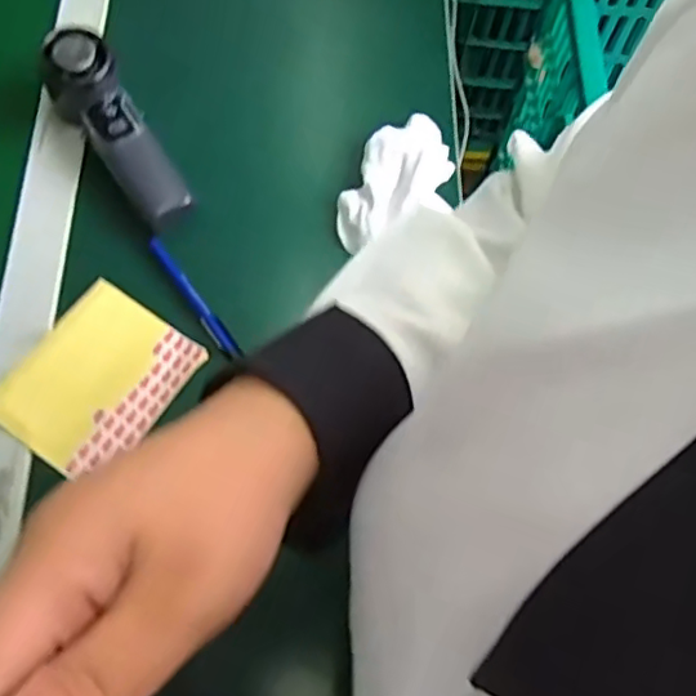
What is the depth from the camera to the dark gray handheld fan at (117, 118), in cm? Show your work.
Edges: (54, 31), (164, 224)
Actual size parallel to the image plane ≈ 16.8 cm
Apparent size = √((164 − 54)² + (224 − 31)²) = 222 px
Focal length ≈ 720 px
Depth = focal length × actual size / apparent size = 720 × 16.8 / 222 = 54.5 cm
